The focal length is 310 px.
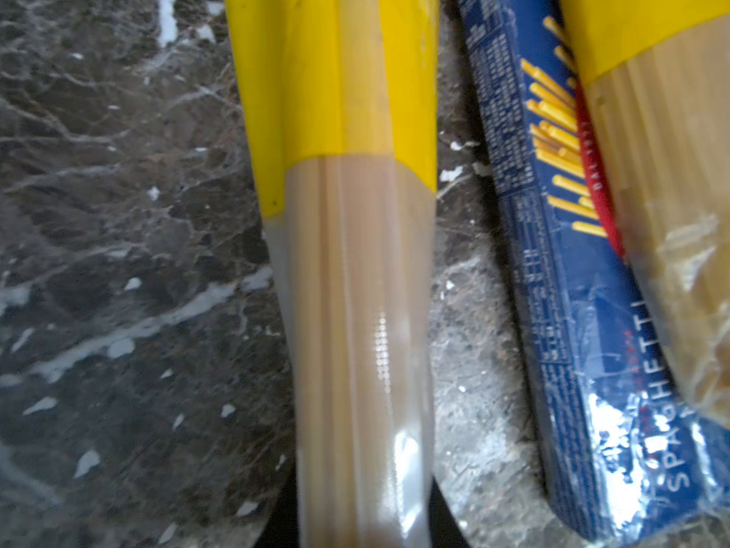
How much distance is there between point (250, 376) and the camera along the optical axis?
4.64 inches

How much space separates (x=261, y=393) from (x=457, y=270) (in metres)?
0.09

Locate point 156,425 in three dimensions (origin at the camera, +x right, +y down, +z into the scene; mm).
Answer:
(-73, 50, 111)

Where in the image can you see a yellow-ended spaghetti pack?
(347,263)

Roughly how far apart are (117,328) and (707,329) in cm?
20.0

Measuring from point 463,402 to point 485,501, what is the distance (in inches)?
1.59

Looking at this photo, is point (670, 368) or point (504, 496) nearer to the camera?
point (670, 368)

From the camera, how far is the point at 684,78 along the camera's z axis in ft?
0.32

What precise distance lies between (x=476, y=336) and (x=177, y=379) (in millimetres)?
120

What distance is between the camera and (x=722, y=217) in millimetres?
99

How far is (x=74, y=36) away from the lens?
0.355 ft

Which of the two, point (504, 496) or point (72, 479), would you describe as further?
point (504, 496)

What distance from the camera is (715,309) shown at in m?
0.10

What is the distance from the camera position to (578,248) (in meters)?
0.12

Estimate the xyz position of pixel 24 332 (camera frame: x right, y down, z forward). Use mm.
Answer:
(-113, 18, 103)

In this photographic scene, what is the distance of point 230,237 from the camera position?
118mm

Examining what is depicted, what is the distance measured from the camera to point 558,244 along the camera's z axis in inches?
4.77
